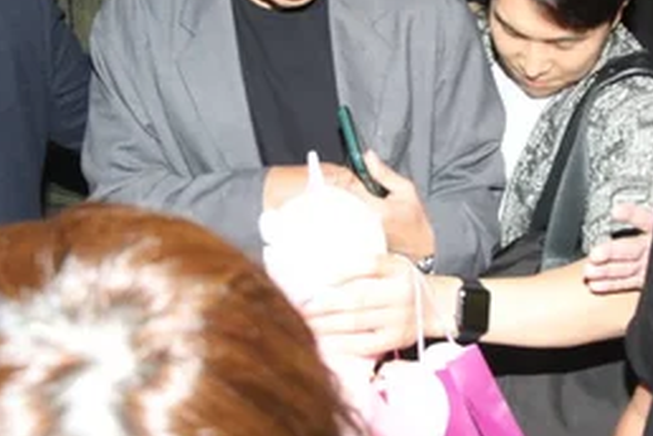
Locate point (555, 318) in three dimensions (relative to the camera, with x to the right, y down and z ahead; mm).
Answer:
(353, 152, 1536)

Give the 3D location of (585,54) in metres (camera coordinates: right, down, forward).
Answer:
(0.47, -0.29, 1.75)

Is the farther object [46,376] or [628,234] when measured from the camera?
[628,234]

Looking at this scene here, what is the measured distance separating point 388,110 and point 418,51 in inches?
4.5

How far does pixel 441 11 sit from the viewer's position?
173 cm

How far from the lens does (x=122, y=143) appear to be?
172 cm

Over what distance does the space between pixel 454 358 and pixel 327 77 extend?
0.59 m

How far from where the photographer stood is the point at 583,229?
1.61 meters

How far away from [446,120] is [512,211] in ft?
0.71

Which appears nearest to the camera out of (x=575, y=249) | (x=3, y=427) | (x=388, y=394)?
(x=3, y=427)

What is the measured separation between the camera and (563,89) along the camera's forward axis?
5.95 ft

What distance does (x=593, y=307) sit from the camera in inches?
60.5

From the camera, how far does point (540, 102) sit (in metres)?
1.86

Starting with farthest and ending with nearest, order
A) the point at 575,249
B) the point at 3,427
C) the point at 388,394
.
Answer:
the point at 575,249, the point at 388,394, the point at 3,427

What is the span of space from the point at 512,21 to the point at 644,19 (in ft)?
2.41

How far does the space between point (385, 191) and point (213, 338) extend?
0.83m

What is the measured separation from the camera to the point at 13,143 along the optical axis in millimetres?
1917

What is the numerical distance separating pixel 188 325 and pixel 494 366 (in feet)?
3.69

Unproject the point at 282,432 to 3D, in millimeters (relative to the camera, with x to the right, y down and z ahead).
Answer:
(-31, 149, 716)

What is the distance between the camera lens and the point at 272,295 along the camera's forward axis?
775 mm

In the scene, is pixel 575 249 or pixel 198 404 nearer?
pixel 198 404

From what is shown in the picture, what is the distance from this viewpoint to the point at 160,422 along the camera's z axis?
0.67 metres

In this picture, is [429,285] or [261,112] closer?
[429,285]
